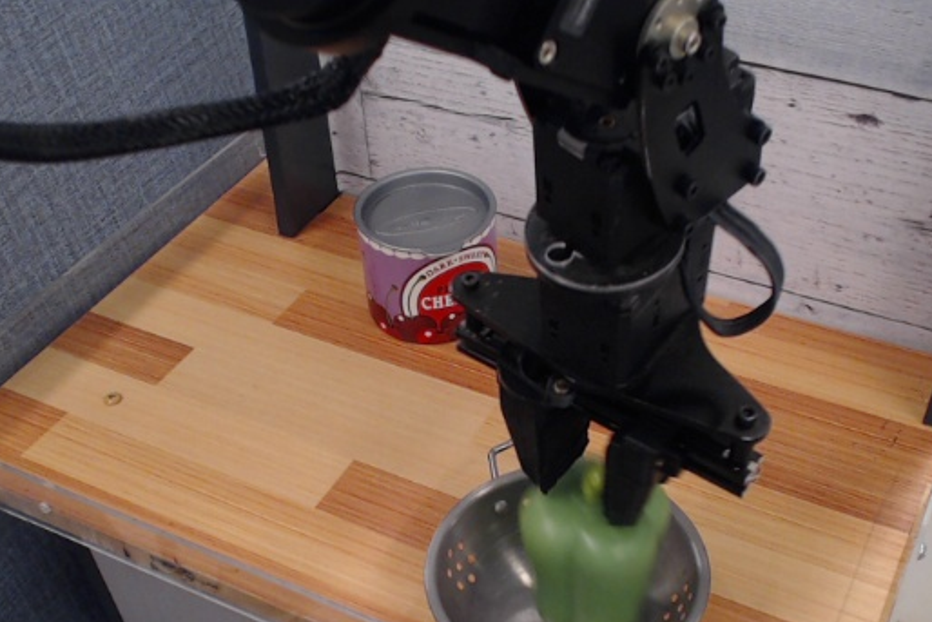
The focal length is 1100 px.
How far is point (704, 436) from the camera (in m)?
0.311
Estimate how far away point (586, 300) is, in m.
0.279
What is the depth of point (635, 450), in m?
0.307
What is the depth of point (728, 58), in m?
0.227
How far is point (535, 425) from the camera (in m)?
0.334
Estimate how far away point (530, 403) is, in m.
0.324
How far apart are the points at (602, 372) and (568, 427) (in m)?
0.063
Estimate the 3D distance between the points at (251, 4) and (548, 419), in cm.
19.3
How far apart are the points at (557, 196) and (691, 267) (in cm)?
5.4
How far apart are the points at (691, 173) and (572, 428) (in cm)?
13.2
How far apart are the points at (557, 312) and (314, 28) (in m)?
0.132
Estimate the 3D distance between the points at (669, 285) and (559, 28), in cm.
10.8
